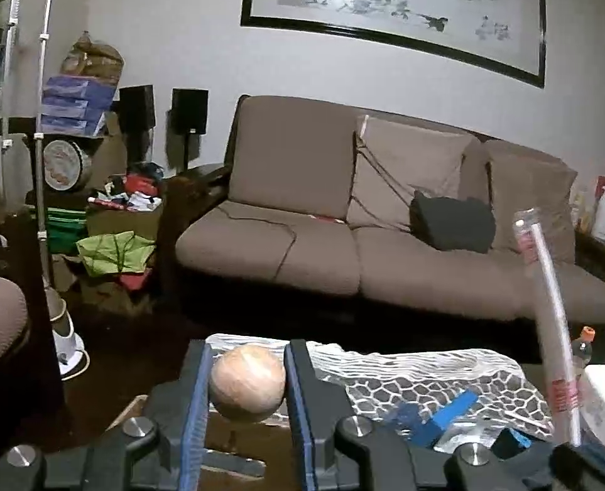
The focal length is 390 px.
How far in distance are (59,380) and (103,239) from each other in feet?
1.97

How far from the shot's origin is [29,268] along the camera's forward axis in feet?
2.43

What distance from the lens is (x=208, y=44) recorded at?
1.76 meters

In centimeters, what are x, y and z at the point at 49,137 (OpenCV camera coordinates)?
(-113.8, -51.2, 145.3)

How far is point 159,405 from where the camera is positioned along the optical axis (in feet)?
0.27

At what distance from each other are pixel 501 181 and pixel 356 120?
0.75m

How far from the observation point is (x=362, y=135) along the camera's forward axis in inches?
64.38

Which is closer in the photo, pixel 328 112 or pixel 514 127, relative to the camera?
pixel 328 112

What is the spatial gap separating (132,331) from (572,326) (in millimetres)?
1739

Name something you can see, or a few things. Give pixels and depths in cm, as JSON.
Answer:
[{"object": "brown fabric sofa", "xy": [377, 237], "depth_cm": 151.5}]

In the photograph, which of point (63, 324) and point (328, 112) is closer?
point (63, 324)

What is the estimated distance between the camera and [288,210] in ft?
5.59

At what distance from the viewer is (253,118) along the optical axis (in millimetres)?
1740

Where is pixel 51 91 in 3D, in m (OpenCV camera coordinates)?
(-1.174, -0.760, 1.470)

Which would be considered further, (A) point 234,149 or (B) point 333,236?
(A) point 234,149

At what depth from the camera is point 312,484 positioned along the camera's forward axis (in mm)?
67

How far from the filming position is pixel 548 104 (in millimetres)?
1820

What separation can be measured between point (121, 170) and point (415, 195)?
1.34m
